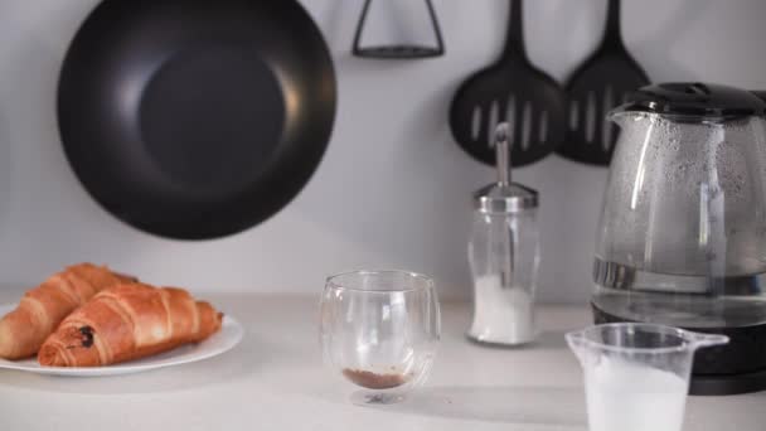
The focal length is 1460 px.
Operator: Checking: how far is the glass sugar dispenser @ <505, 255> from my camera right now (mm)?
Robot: 1148 mm
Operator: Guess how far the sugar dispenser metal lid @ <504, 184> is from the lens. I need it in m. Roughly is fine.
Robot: 1.14 m
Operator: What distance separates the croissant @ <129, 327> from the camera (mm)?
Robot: 1025 mm
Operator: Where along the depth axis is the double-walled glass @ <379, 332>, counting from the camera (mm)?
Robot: 966 mm
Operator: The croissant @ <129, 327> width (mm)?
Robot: 53 mm
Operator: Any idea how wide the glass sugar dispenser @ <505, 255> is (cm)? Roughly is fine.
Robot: 5 cm
